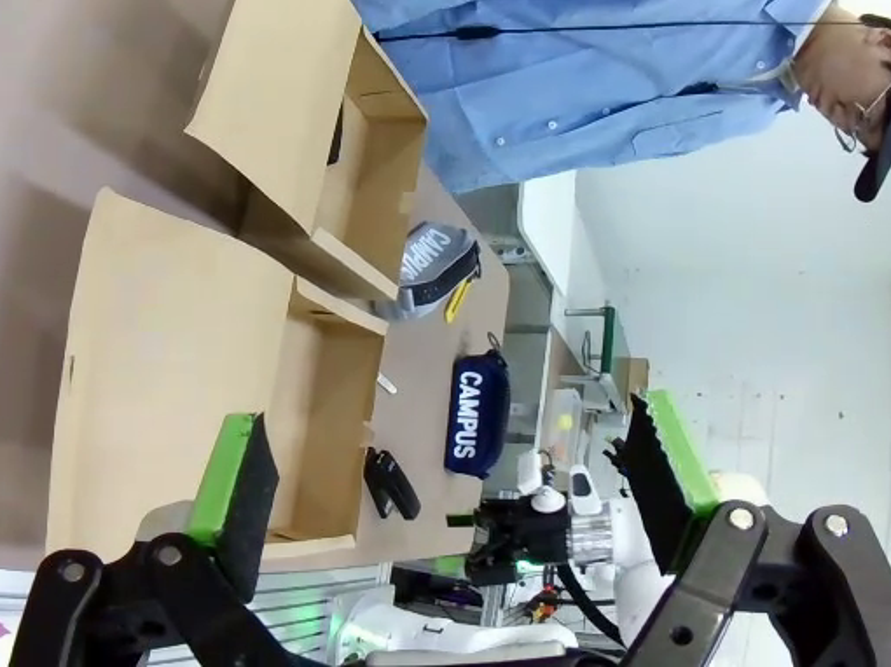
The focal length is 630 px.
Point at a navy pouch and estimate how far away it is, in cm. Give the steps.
Pixel: (481, 378)
Edges: (472, 475), (485, 353)
Size in pixels = √((485 - 472)² + (475 - 353)²) = 123 px
True size ≈ 21.9 cm
Distance = focal length × true size / size in pixels = 630 × 21.9 / 123 = 112.2 cm
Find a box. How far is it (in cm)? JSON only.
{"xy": [194, 330], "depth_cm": 42.4}
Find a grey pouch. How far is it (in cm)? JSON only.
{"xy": [442, 252], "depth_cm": 92.5}
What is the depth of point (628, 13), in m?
0.73
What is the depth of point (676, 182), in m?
3.01
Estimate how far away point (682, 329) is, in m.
3.40
